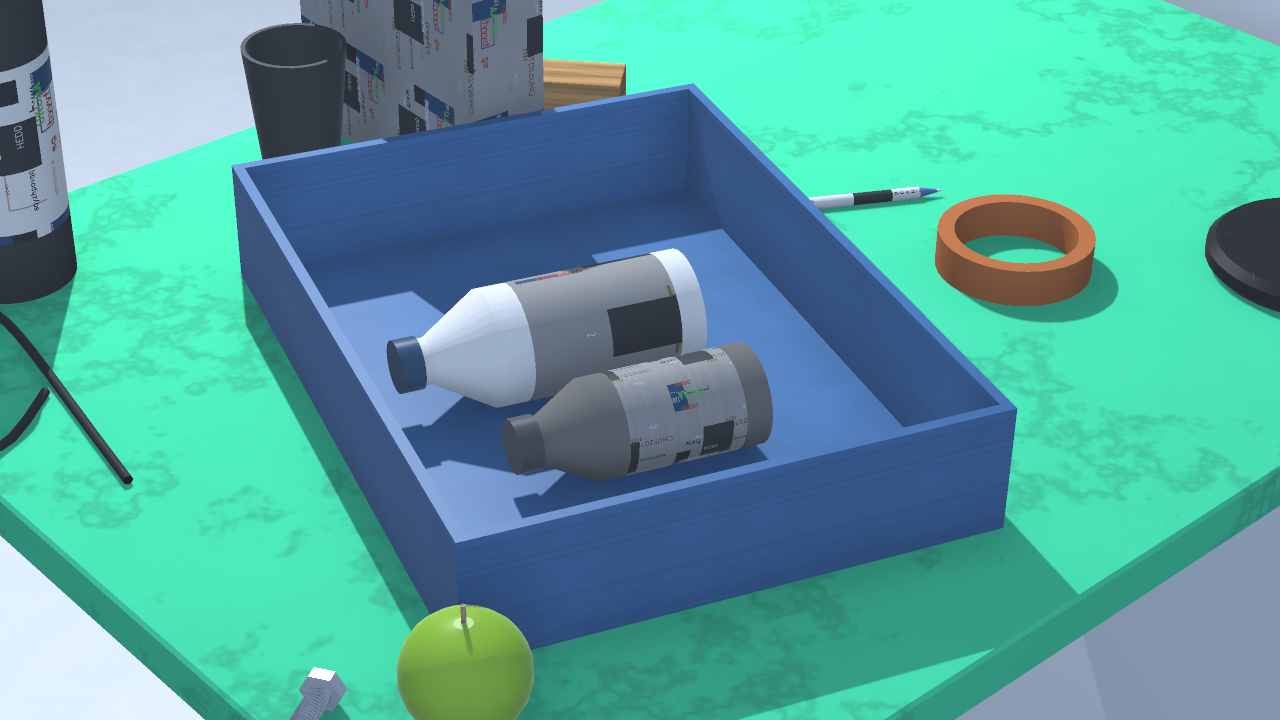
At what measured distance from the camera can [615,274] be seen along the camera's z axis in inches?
52.02

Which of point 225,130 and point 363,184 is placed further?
point 225,130

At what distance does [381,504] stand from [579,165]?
1.152 feet

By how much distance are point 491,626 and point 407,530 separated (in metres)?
0.121

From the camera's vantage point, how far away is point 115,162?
3.370 metres

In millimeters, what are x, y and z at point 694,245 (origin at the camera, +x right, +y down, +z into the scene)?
(34, -71, 1484)

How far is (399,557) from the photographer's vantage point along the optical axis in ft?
3.985

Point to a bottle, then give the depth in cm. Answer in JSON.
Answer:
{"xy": [556, 330], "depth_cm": 129.6}

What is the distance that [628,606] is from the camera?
1.167m

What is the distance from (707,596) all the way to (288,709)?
0.215 metres

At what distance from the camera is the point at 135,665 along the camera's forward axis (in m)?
2.449

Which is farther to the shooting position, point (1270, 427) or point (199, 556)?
point (1270, 427)

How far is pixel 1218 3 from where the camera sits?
5.825 ft

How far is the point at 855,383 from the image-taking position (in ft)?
4.442

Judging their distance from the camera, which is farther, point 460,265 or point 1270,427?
point 460,265

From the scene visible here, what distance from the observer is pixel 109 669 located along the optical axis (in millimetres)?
2444

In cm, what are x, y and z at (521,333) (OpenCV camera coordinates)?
(-6.4, -1.4, 129.0)

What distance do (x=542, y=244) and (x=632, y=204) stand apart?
7.7 centimetres
